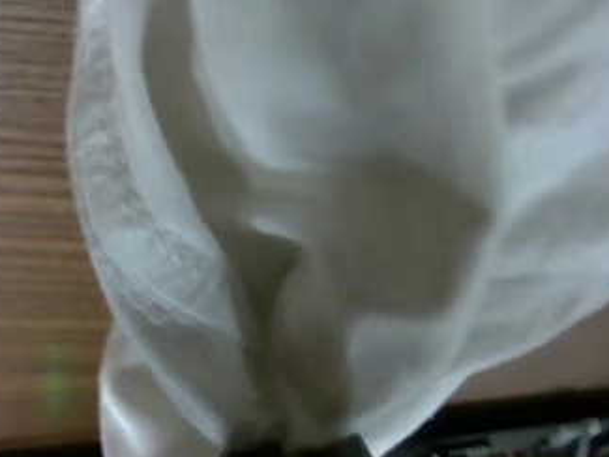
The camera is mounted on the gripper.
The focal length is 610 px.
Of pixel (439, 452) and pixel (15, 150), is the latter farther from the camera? no
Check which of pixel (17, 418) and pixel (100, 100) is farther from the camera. pixel (17, 418)
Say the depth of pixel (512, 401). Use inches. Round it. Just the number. 16
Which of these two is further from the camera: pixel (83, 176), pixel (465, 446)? pixel (465, 446)
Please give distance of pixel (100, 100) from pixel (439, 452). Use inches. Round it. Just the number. 14
